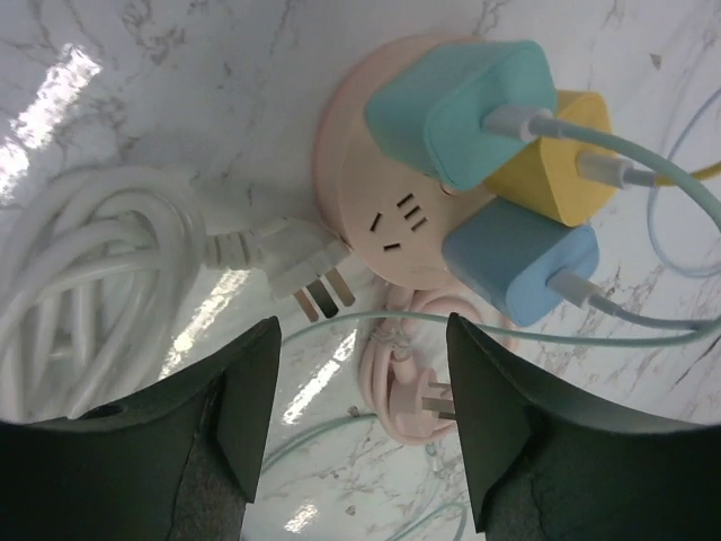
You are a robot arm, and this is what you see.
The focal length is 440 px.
Prompt: After turning this image a quarter turn clockwise, is the blue charger at pixel (518, 265) below or above the white plug at pixel (295, 268)?
Response: below

Prompt: Asked to hand over the right-hand one of the two as seen in the picture, which would you give, the round pink socket at pixel (423, 214) or the white plug at pixel (295, 268)?
Response: the round pink socket

